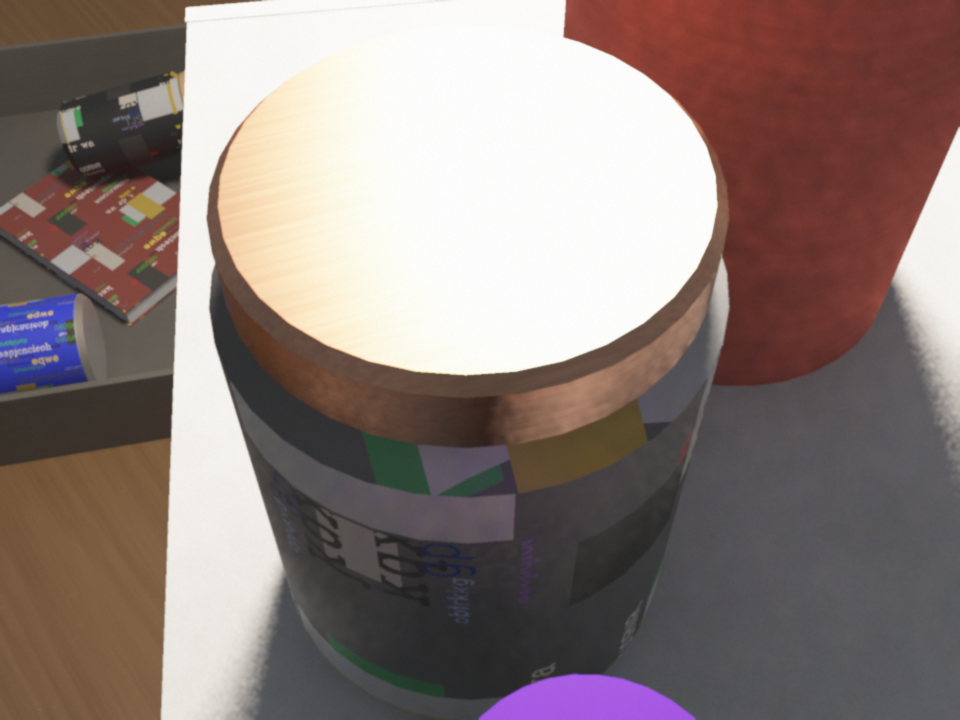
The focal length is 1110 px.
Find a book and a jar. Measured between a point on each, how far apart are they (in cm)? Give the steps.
Book: pixel (101, 236), depth ~ 92.7 cm
Jar: pixel (124, 126), depth ~ 91.5 cm
Gap across the image ~ 9.2 cm
Depth gap = 92.7 - 91.5 = 1.2 cm
Distance = sqrt(gap across the image**2 + depth gap**2) = sqrt(9.2**2 + 1.2**2) = 9.3 cm
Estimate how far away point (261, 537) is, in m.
0.242
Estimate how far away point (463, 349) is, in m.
0.135
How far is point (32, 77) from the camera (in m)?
1.019
